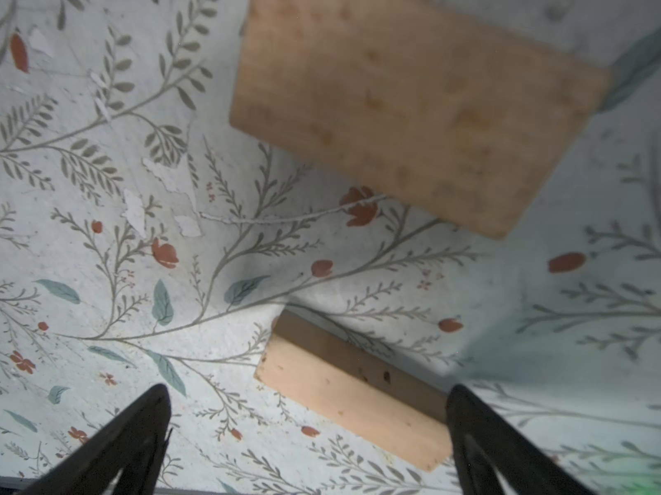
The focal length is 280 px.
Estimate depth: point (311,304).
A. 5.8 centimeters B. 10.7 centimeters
B. 10.7 centimeters
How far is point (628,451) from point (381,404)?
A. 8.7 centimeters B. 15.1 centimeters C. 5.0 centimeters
A. 8.7 centimeters
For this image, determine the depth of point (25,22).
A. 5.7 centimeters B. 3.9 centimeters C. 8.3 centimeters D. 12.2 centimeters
C. 8.3 centimeters
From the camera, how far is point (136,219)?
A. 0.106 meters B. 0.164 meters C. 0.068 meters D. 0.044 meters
A. 0.106 meters
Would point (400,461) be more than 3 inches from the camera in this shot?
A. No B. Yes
B. Yes
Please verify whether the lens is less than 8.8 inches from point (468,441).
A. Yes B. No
A. Yes
